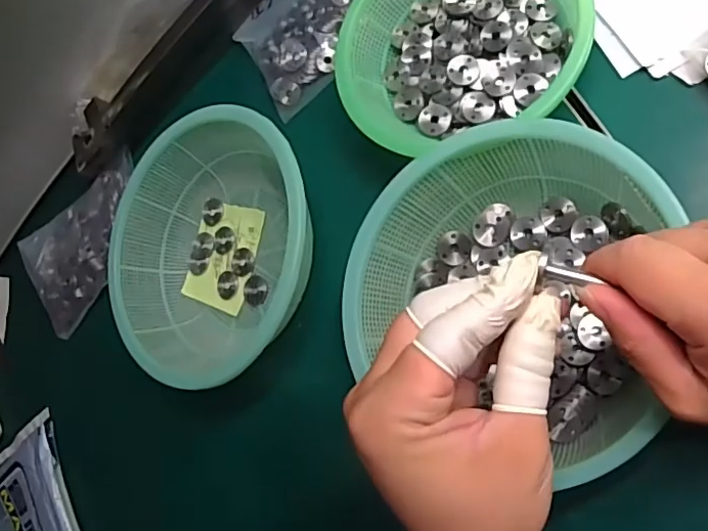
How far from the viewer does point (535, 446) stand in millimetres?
220

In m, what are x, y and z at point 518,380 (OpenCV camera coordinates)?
(0.060, 0.043, 0.226)

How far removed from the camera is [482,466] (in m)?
0.217

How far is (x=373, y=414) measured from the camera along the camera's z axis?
0.222 meters

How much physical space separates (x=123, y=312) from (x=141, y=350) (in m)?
0.039

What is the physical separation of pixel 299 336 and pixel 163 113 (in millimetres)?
240

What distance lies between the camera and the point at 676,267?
0.645 feet

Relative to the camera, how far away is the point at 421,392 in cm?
21.7

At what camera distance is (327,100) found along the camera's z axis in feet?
1.508

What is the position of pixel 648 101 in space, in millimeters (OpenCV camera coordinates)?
(175, -101, 341)

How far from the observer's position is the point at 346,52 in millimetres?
396

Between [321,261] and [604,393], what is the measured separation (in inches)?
8.09

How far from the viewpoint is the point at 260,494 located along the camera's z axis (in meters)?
0.455

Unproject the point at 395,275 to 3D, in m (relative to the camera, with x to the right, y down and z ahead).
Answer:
(0.025, 0.006, 0.374)

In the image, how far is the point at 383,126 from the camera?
1.232 feet

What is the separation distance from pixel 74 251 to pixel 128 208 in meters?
0.132
